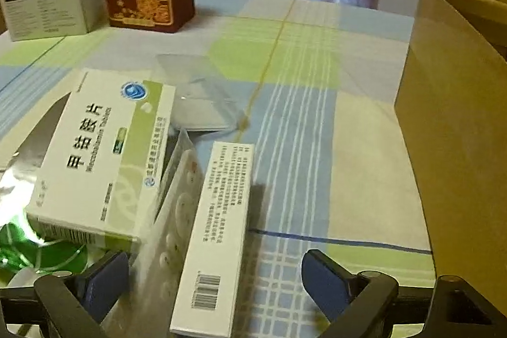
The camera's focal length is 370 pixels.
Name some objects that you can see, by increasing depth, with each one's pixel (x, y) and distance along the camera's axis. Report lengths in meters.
- white green medicine box: [100, 174], 0.201 m
- clear plastic container: [204, 102], 0.324 m

